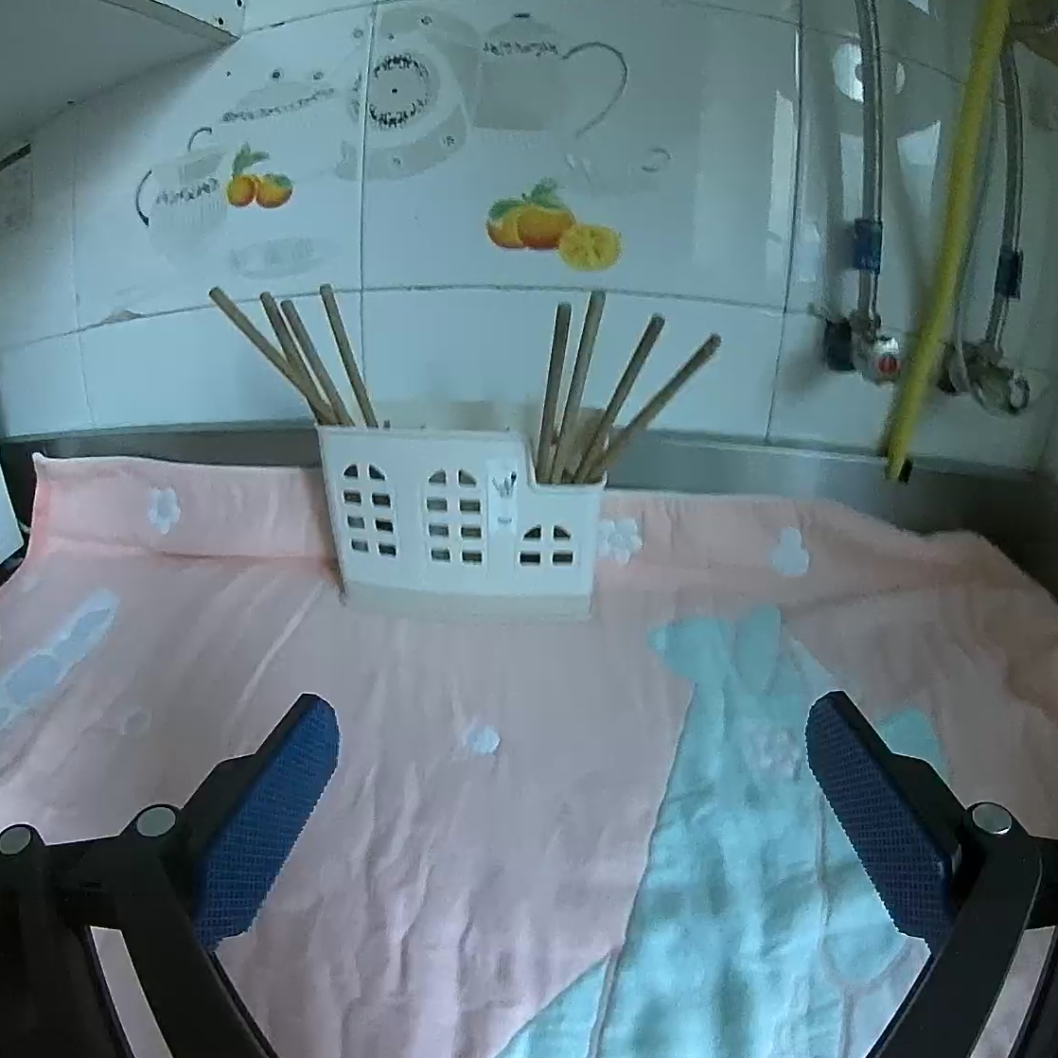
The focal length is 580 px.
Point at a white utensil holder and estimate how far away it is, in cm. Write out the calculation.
Location: (446, 521)
Endpoints: (331, 520), (598, 527)
Span in pixels = √((598 − 331)² + (527 − 520)²) = 267 px
Actual span ≈ 18.9 cm
Distance = focal length × actual span ÷ span in pixels = 580 × 18.9 ÷ 267 = 41.1 cm
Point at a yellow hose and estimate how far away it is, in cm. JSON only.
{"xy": [913, 389], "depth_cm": 42.2}
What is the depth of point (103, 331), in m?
0.408
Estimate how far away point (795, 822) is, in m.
0.267
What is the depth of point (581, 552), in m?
0.403
